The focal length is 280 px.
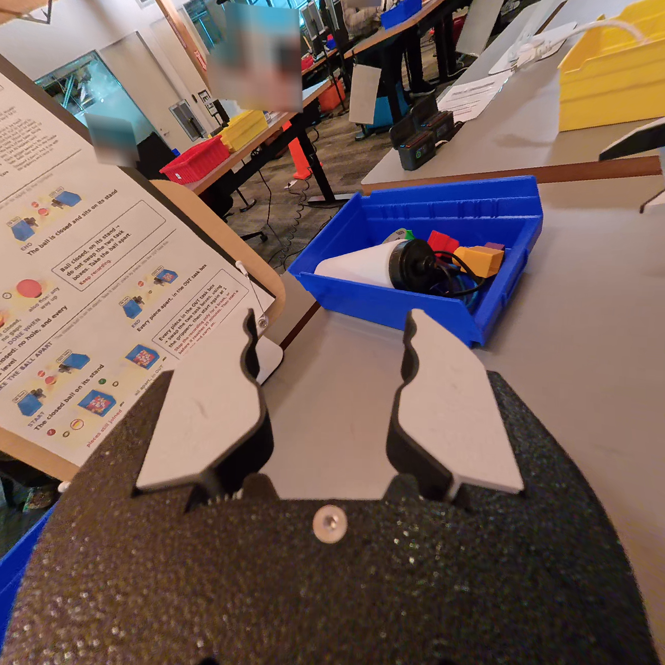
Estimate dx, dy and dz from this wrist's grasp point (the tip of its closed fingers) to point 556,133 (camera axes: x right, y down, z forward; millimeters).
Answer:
(415, -358, 373)

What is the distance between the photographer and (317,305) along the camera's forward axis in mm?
526

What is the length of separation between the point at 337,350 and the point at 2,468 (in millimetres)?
2151

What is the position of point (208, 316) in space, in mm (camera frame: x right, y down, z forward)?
(-162, -21, 365)

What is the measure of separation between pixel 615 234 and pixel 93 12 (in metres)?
8.19

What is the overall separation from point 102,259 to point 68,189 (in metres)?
0.09

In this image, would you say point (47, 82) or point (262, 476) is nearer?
point (262, 476)

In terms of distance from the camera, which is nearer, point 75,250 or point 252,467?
point 252,467

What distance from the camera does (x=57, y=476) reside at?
29.0 centimetres

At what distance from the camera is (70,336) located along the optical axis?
30.3 cm

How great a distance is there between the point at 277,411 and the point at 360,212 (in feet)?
1.26

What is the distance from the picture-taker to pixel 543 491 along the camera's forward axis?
57 mm

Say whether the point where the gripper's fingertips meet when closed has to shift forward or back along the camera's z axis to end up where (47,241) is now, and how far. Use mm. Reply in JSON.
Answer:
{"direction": "forward", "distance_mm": 160}

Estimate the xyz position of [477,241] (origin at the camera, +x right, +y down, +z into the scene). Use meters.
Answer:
(0.225, -0.141, 0.433)

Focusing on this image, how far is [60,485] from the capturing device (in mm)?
291

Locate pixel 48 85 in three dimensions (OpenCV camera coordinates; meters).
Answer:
(-4.898, -4.253, 4.809)

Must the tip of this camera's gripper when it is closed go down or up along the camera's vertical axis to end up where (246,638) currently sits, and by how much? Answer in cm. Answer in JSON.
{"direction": "down", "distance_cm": 5.2}

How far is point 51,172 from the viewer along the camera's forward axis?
1.022ft

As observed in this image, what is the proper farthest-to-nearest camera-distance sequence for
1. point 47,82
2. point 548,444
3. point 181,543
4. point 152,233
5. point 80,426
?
point 47,82
point 152,233
point 80,426
point 548,444
point 181,543

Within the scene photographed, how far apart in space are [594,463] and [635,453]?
1.19 inches

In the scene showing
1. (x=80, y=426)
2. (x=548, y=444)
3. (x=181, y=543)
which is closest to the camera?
(x=181, y=543)

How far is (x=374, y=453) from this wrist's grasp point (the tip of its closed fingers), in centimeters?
23.3

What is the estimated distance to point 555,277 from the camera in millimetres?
355

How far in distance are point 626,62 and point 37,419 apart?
0.88 m

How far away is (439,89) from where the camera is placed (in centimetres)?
312.5

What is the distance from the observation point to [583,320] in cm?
30.9

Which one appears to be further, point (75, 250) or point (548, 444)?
point (75, 250)
